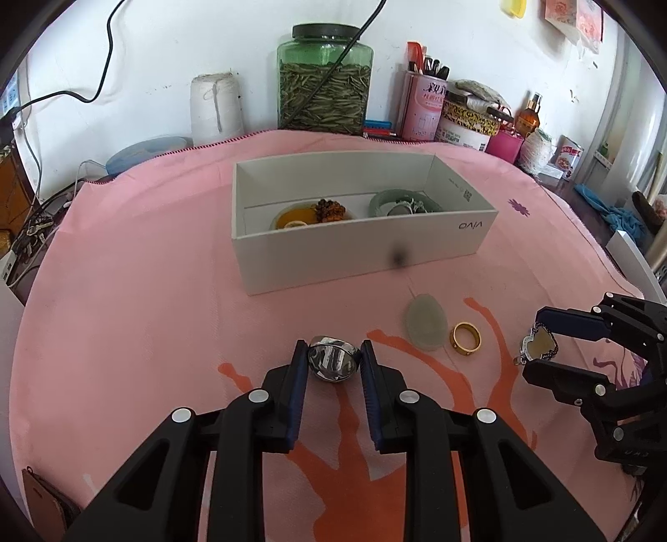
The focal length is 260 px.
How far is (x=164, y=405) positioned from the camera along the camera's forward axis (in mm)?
105

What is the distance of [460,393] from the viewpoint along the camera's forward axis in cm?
12.3

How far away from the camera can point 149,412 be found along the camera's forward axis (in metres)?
0.100

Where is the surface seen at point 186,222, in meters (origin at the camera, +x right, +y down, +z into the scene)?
(-0.129, -0.053, 0.194)

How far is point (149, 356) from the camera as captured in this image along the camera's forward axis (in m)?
0.121

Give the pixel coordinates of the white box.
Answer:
(359, 254)

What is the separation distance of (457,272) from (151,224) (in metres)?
0.270

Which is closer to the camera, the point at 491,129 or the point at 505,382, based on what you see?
the point at 505,382

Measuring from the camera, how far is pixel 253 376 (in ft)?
0.403

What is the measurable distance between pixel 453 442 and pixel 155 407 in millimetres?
142

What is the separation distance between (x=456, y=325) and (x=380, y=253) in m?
0.067

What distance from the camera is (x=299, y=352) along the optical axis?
0.110 meters

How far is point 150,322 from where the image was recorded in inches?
5.28

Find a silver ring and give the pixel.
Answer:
(334, 364)

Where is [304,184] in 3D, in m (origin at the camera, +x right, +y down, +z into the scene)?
(-0.026, -0.084, 0.204)

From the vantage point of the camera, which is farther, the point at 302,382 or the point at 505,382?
the point at 505,382

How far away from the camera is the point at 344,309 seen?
153 millimetres

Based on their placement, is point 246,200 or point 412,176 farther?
point 412,176

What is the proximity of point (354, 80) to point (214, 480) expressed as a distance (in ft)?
1.145
